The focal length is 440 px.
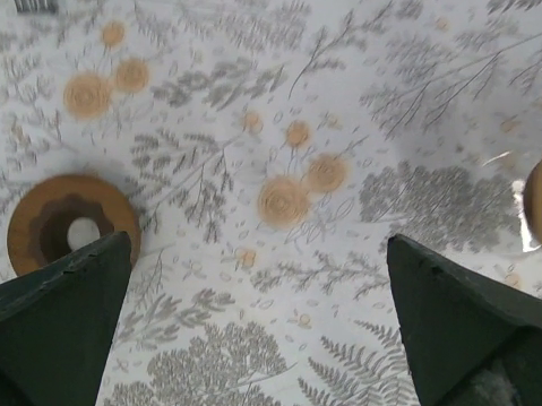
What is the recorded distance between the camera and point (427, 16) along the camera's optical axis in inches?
13.70

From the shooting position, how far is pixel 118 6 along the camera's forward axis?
13.91 inches

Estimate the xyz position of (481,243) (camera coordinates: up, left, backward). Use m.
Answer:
(-0.032, -0.164, -0.347)

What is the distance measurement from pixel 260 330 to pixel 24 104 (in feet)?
0.876

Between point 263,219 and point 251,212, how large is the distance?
0.036 ft

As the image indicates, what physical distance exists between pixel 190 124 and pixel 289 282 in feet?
0.484

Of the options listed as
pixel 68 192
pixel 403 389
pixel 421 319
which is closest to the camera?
pixel 421 319

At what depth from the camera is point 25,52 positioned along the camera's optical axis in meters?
0.355

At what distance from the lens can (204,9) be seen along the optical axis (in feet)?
1.154

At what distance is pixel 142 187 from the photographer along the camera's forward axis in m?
0.353

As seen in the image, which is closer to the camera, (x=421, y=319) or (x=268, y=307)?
(x=421, y=319)

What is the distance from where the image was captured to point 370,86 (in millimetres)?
349

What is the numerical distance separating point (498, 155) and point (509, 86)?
56mm

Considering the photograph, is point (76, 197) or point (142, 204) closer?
point (76, 197)

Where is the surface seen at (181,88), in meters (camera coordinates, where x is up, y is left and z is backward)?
(0.093, 0.072, -0.352)

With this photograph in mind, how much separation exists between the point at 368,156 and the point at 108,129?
210 mm

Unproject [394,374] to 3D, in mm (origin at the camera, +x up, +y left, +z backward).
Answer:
(-133, -96, -348)

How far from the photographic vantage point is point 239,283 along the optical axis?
351mm

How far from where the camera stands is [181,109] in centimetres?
35.2

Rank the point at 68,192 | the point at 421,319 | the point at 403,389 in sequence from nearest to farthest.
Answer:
1. the point at 421,319
2. the point at 68,192
3. the point at 403,389

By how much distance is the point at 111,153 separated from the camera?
353 mm

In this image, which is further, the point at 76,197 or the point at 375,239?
the point at 375,239

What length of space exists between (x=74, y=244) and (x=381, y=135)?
262mm
